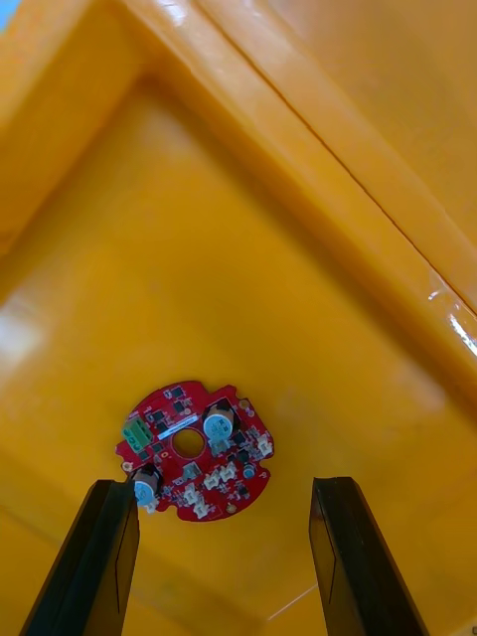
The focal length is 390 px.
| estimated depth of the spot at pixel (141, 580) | 0.28 m |
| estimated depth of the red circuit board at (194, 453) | 0.24 m |
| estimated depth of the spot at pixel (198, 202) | 0.20 m |
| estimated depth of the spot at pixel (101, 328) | 0.22 m |
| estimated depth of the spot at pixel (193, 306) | 0.22 m |
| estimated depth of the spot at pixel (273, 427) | 0.24 m |
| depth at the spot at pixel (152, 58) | 0.16 m |
